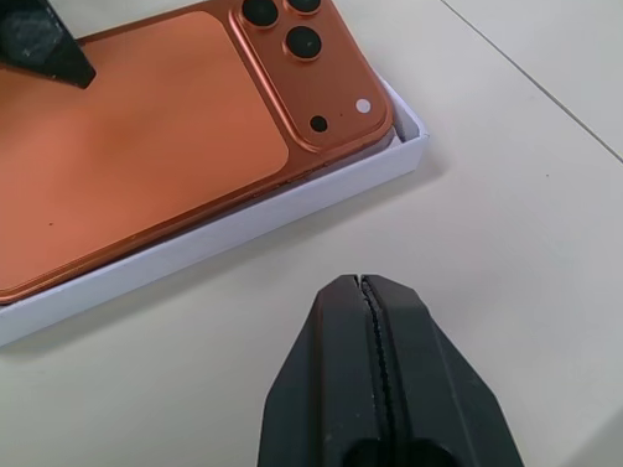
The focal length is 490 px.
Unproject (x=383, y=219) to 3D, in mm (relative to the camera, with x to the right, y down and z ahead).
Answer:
(30, -6, 205)

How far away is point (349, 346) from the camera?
69 millimetres

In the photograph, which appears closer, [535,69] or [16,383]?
[16,383]

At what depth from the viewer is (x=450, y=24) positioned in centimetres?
28.1

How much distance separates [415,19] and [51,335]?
0.800 ft

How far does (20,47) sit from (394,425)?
14.1 centimetres

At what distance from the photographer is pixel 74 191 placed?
164mm

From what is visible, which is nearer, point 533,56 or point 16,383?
point 16,383

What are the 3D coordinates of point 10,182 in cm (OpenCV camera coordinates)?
(-9.8, -1.7, 16.0)

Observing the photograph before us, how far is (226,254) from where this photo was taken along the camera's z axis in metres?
0.191

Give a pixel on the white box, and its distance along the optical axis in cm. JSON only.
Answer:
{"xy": [193, 242], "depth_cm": 17.6}

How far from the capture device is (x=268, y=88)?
0.632 feet

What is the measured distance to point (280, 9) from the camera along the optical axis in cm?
20.4

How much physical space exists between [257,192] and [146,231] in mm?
41

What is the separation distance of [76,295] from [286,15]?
13.6 cm

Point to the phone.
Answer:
(114, 149)

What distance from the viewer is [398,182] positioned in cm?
21.7

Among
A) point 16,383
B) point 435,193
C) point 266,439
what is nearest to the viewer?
point 266,439

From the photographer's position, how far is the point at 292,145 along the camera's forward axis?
18.7 centimetres
